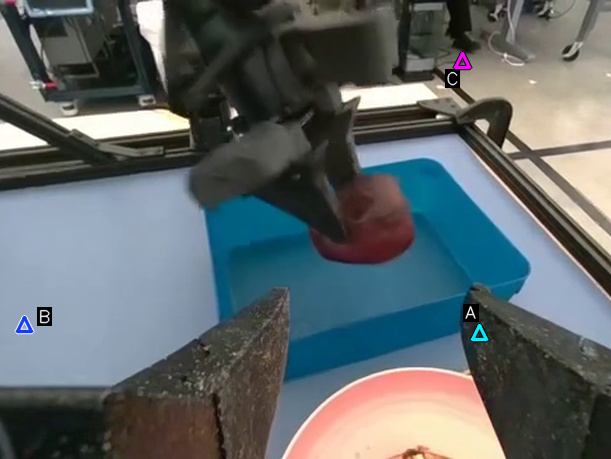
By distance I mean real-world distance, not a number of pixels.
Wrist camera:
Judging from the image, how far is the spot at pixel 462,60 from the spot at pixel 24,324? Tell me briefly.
3.305 m or so.
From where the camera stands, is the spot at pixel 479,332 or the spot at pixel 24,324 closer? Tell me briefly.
Going with the spot at pixel 479,332.
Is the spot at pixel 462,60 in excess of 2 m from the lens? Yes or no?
yes
